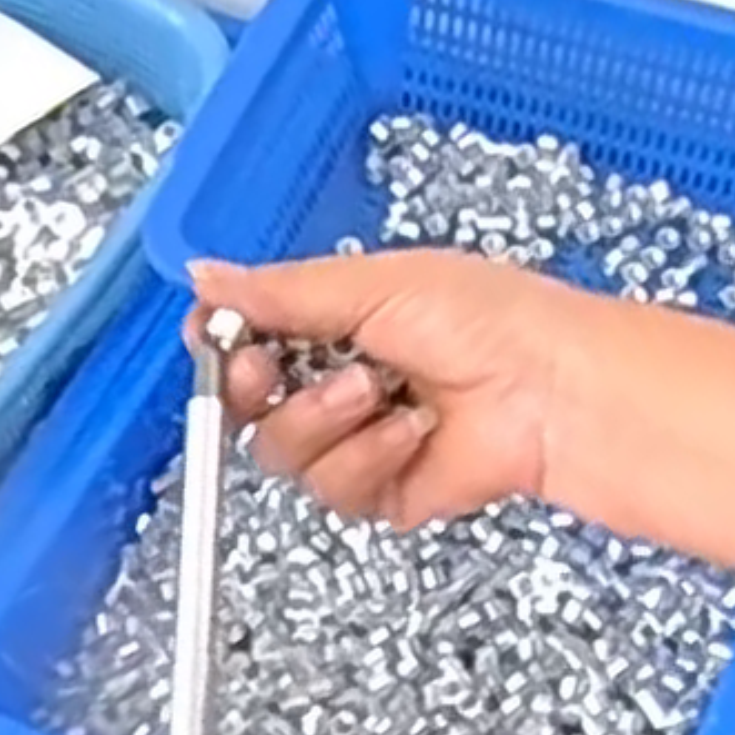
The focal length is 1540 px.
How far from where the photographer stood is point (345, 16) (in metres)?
0.74

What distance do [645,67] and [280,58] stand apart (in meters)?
0.17

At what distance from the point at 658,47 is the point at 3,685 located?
0.42m

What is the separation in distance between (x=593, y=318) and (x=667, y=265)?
29.6 cm

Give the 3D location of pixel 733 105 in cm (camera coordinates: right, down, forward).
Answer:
(17.2, -12.3, 72.4)

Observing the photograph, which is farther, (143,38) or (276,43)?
(143,38)

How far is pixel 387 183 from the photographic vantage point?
0.77 meters

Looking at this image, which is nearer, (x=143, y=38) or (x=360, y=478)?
(x=360, y=478)

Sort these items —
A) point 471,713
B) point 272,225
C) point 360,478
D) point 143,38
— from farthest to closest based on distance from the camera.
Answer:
point 143,38, point 272,225, point 471,713, point 360,478

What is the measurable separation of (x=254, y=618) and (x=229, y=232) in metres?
0.17

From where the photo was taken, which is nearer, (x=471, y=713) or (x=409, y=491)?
(x=409, y=491)

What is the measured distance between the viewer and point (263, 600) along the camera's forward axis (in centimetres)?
67.5

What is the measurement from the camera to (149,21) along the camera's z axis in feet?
2.54

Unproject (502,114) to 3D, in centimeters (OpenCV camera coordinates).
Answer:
(6.7, -12.5, 76.9)

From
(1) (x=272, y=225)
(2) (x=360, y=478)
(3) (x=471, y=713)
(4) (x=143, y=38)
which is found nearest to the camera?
(2) (x=360, y=478)

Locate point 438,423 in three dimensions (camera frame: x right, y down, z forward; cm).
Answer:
(2.2, 1.7, 46.5)

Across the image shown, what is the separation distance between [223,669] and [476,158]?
0.916 feet

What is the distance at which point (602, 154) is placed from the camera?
2.506 ft

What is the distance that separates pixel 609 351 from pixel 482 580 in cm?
24.3

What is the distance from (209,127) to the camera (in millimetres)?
652

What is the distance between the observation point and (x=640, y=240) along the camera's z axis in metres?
0.74

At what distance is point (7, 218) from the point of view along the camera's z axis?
30.11 inches

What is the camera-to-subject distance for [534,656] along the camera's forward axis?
0.65 m
